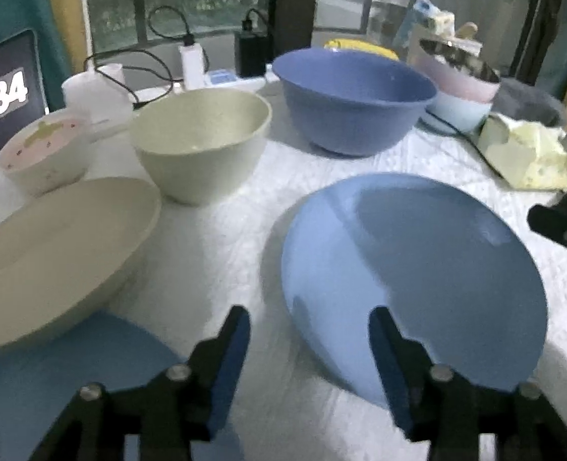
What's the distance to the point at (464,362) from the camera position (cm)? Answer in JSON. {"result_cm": 15.5}
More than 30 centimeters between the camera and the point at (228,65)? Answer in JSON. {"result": true}
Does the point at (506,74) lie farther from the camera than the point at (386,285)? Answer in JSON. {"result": true}
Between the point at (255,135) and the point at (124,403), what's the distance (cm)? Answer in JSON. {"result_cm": 18.4}
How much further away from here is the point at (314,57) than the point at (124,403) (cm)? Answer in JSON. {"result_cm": 24.5}
